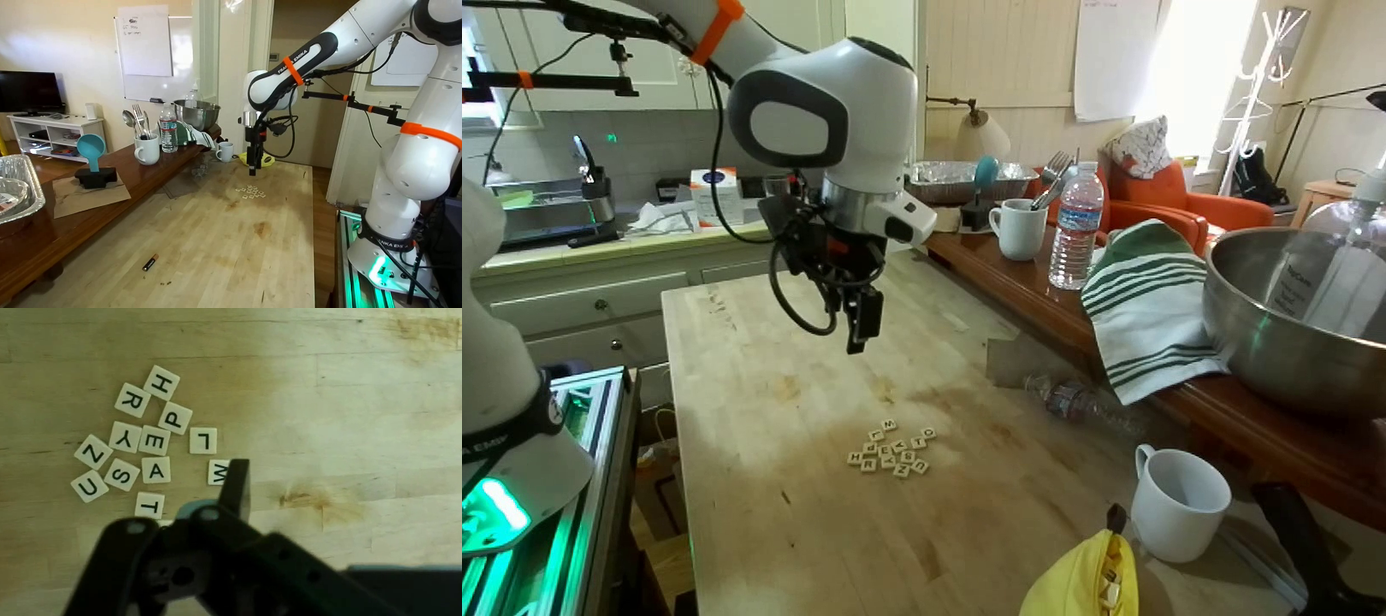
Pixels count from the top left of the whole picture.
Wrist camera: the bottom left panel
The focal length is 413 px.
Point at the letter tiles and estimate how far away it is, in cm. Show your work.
Pixel: (155, 441)
Opposite edges: (140, 437), (168, 444)
Size in the image = sqrt((168 - 140)^2 + (444 - 437)^2) = 29 px
Real size: about 1.9 cm
Depth = focal length * real size / size in the image = 413 * 1.9 / 29 = 27.1 cm
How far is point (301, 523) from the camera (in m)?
0.33
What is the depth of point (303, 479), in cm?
31.8
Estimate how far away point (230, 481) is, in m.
0.14
